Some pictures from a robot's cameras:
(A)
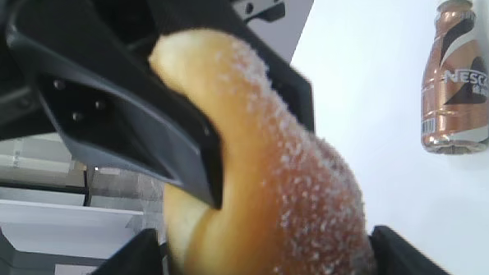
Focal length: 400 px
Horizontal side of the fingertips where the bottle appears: right
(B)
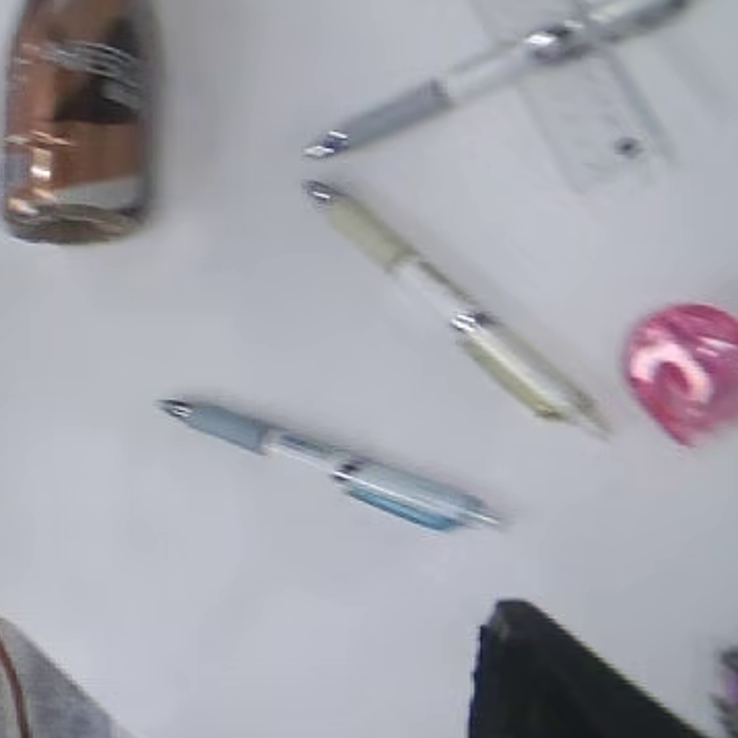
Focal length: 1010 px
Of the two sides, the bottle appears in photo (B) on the left.
